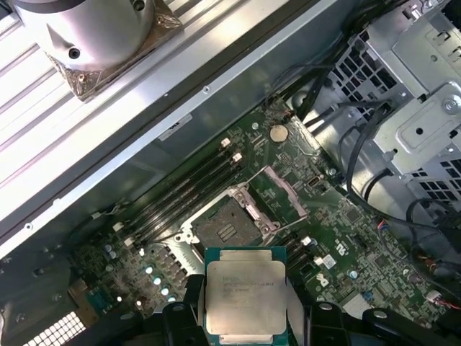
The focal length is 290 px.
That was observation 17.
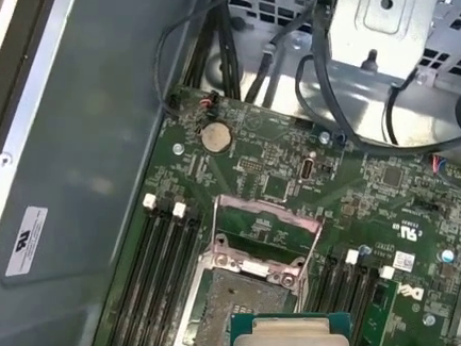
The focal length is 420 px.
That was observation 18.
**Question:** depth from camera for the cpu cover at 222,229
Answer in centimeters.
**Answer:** approximately 28.6 centimeters

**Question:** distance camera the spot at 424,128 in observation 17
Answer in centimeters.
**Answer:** approximately 24.0 centimeters

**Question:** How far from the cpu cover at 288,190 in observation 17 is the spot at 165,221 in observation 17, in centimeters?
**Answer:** approximately 14.1 centimeters

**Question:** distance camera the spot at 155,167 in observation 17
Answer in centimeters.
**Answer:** approximately 27.2 centimeters

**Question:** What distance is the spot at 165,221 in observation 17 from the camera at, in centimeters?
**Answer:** approximately 31.9 centimeters

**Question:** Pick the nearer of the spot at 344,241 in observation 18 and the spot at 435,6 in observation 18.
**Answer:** the spot at 435,6 in observation 18

